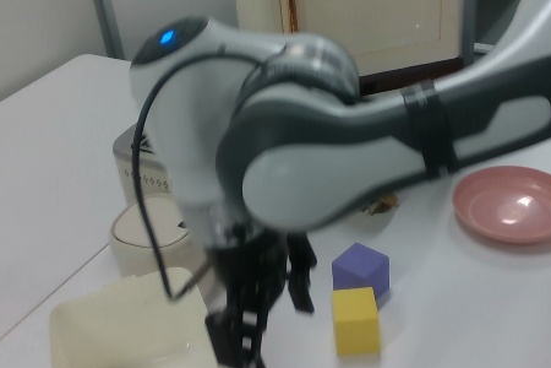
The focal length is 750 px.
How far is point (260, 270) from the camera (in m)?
0.664
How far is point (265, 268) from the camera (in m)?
0.666
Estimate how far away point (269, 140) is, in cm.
48.8
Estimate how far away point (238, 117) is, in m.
0.524
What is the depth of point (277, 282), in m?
0.722
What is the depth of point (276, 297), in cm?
72.3
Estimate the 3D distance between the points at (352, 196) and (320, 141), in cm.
4.8
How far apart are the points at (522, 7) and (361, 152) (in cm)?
15.5
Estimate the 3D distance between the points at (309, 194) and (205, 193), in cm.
14.1
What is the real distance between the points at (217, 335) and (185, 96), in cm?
23.7
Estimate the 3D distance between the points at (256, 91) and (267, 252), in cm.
18.2
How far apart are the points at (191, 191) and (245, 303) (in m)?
0.133
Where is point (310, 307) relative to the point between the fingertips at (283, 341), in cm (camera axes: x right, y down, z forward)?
2.8, -3.1, 1.9
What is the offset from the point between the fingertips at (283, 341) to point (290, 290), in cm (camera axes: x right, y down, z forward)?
0.7, -4.9, 1.9
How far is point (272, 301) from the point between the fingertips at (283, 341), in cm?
6.7
